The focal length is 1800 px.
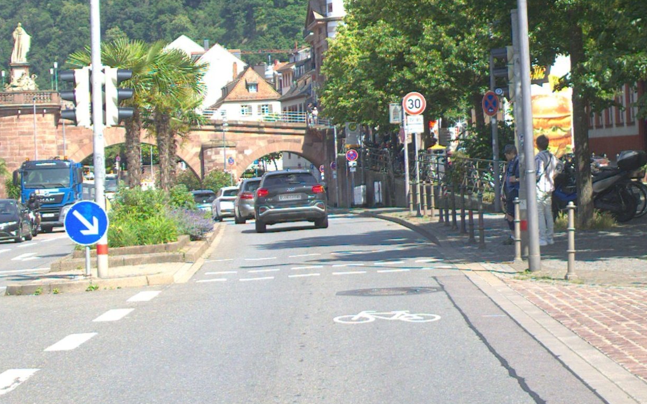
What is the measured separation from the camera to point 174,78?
35742 millimetres

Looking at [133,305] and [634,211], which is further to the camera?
[634,211]

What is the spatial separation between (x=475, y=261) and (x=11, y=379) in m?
13.8

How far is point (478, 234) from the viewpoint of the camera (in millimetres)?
32482

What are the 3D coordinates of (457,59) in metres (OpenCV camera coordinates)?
(3.94, -4.17, 52.76)

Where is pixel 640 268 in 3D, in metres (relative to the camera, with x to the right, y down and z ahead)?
(4.02, 0.85, 22.81)

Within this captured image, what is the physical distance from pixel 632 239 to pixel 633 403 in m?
18.6

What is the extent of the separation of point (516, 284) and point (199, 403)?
32.5 ft

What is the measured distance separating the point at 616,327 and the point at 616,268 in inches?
307

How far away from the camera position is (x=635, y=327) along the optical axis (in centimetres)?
1527

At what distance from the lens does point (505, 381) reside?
39.2 feet

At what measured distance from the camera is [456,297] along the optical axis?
19477 mm

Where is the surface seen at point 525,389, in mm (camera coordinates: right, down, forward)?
(1306, 1202, 11654)

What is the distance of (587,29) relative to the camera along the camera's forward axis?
3129 cm

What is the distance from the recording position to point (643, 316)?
16378 mm

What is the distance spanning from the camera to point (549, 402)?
1081 centimetres

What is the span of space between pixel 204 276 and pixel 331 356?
12338 mm

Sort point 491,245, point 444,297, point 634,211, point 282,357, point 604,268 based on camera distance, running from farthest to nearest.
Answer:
point 634,211
point 491,245
point 604,268
point 444,297
point 282,357

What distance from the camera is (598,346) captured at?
14047 millimetres

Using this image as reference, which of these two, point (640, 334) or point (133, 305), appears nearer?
point (640, 334)

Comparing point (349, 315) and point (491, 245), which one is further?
point (491, 245)

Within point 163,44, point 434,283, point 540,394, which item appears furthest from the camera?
point 163,44

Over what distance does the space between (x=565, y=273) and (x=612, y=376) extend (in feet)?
34.1
